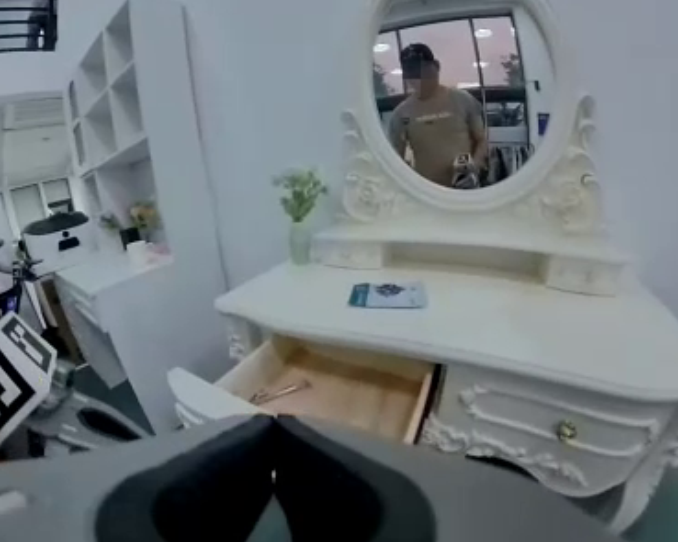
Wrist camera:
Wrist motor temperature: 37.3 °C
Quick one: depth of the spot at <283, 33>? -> Depth: 748 millimetres.
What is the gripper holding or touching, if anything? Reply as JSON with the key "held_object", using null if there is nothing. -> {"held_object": null}
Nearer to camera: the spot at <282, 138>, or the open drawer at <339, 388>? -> It's the open drawer at <339, 388>.
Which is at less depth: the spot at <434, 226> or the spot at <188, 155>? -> The closer one is the spot at <434, 226>.
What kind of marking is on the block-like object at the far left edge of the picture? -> It has a bold black-and-white square pattern, like a fiducial marker.
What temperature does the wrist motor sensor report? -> The wrist motor temperature is 37.3 °C.
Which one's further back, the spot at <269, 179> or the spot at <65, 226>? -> The spot at <65, 226>, I'd say.
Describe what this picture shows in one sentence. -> A gripper is in front of an ornate white dressing table with an oval mirror, a pulled-out drawer and a small vase of greenery, while the mirror reflects a person in a cap.
